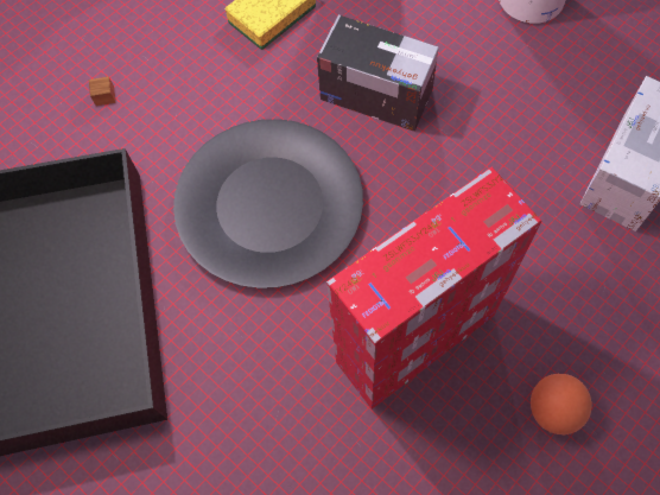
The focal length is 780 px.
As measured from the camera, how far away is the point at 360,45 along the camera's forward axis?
83.1cm

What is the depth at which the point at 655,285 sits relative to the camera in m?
0.797

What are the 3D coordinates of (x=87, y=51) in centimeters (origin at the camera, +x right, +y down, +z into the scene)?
(-28.5, -23.1, 93.8)

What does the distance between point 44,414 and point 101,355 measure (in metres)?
0.074

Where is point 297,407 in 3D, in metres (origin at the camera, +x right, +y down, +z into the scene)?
(-0.031, 0.156, 0.764)

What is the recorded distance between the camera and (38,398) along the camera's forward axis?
2.543 feet

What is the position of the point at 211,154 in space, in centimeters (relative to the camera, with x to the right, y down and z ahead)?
(-12.9, -10.1, 86.3)

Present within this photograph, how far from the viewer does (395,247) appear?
574 millimetres

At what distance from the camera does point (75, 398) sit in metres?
0.774

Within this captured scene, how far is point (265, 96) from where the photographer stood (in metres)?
0.905

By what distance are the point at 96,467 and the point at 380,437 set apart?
0.267 metres

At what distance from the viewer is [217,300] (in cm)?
81.0

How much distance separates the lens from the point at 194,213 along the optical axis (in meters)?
0.837

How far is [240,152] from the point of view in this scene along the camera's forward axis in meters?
0.867
